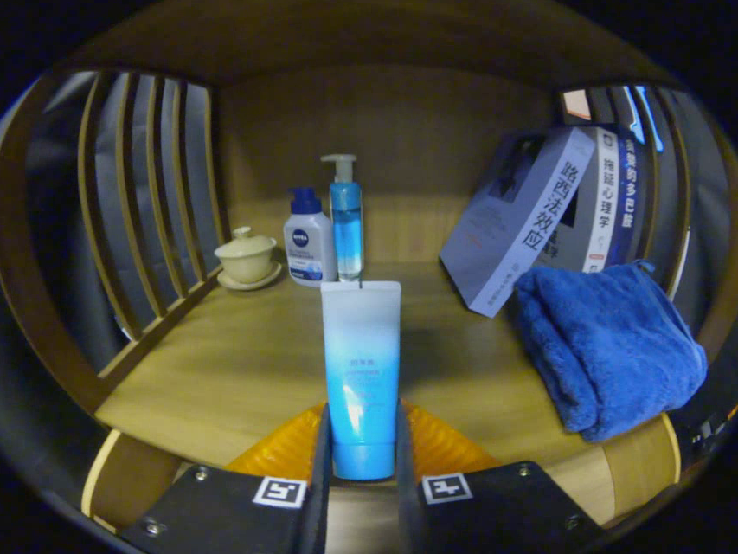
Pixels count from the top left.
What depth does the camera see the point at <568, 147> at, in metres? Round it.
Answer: 0.19 m
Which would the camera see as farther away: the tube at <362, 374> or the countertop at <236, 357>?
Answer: The countertop
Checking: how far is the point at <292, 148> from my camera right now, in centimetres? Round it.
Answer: 35 cm
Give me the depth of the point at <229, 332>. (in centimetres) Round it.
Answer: 25 cm
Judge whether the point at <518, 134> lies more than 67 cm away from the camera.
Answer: No
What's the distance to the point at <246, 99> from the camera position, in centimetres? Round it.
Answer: 31 cm
